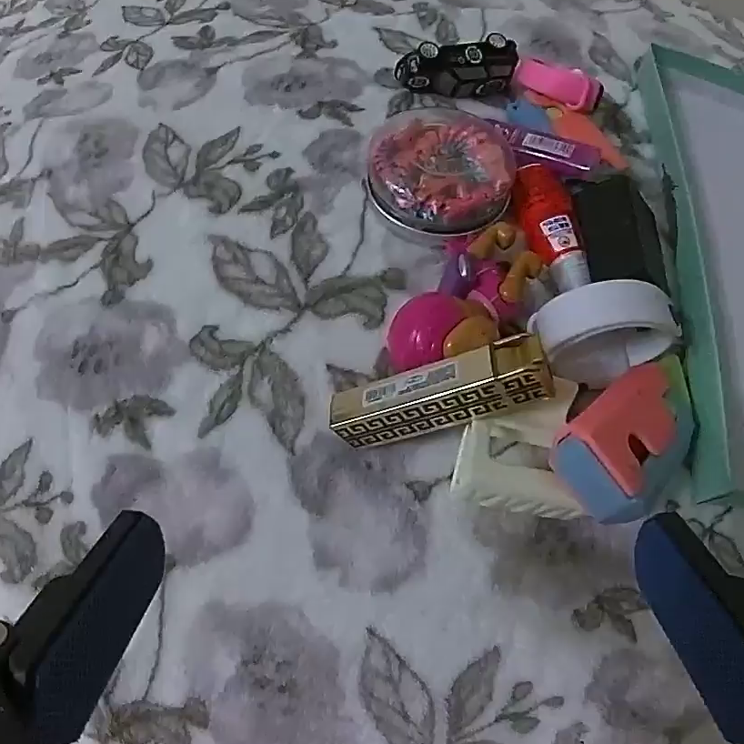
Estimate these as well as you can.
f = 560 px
(1) If this photo were flipped top-to-bottom, on which side of centre would the gold patterned box at x=497, y=377 be: left or right?
Solution: right
(2) Laying a cloth over one half of the frame, right or left, which half leaves the part of the gold patterned box at x=497, y=377 uncovered?
Solution: left
